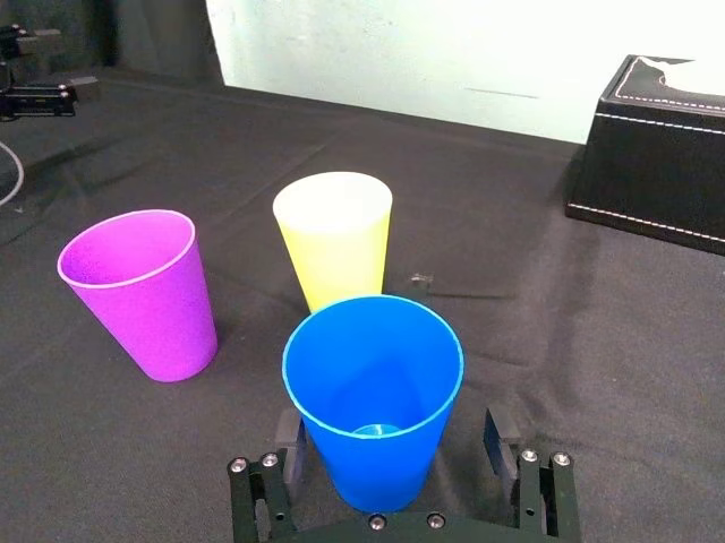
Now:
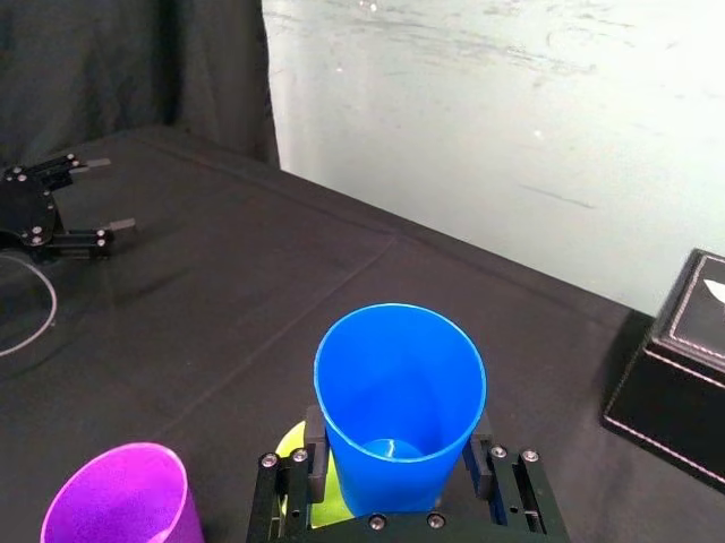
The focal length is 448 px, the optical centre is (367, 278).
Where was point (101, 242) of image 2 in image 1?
[64, 94]
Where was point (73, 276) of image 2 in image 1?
[32, 177]
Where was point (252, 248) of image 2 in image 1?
[216, 140]
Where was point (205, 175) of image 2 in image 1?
[157, 97]
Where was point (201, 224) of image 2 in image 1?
[160, 130]
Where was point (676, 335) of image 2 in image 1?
[621, 94]
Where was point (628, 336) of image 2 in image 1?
[580, 161]
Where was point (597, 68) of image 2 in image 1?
out of view
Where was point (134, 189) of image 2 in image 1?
[83, 112]
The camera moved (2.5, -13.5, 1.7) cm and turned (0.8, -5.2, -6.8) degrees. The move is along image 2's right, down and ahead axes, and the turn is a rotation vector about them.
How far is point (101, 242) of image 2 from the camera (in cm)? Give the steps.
Match in image 1: (64, 94)
Lens distortion: small
Corrected for the turn = (64, 94) rotated by (-0.8, 5.2, 6.8) degrees = (143, 80)
Parallax in y = 80 - 242 = -162 px
Pixels from centre = 80 - 278 = -198 px
Depth = (focal length × move down - pixels from centre × move ahead) / parallax = (448 × (-13.5) - (-198) × 1.7) / (-162) = (-6048 - (-336.6)) / (-162) = -5711.4 / (-162) = 35.3 cm
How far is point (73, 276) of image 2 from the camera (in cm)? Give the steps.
Match in image 1: (32, 177)
Lens distortion: small
Corrected for the turn = (32, 177) rotated by (-0.8, 5.2, 6.8) degrees = (105, 155)
Parallax in y = 155 - 276 = -121 px
Pixels from centre = 155 - 278 = -123 px
Depth = (focal length × move down - pixels from centre × move ahead) / parallax = (448 × (-13.5) - (-123) × 1.7) / (-121) = (-6048 - (-209.1)) / (-121) = -5838.9 / (-121) = 48.3 cm
